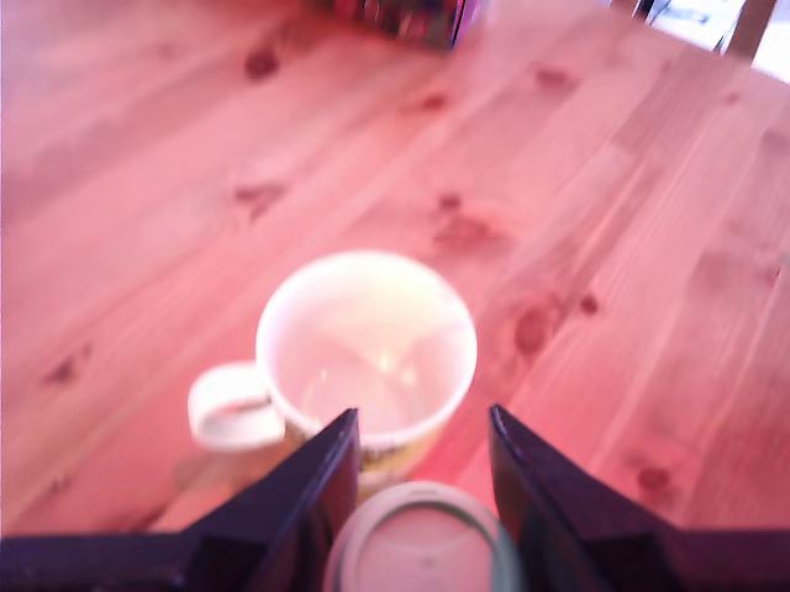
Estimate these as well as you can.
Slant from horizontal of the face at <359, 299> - 83°
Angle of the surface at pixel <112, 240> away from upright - 90°
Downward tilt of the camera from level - 54°
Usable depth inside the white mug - 7 cm
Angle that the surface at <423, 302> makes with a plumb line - 11°
